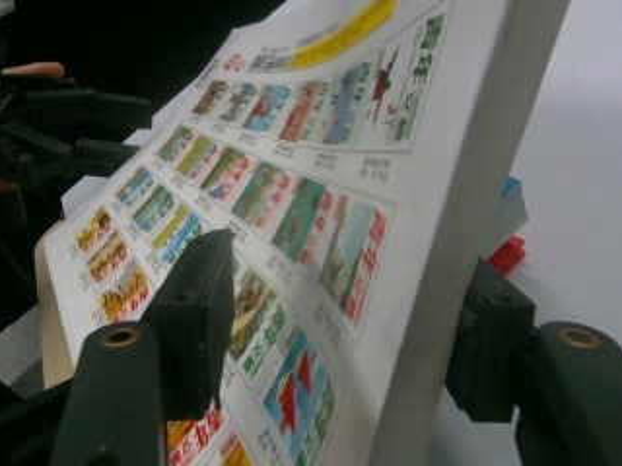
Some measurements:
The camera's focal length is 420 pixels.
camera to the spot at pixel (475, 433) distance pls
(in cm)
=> 14.4 cm
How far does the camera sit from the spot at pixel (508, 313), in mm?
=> 72 mm
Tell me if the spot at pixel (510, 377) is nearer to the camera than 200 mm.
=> yes
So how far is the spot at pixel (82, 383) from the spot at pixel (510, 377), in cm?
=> 6.8 cm
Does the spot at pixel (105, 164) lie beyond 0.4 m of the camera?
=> no
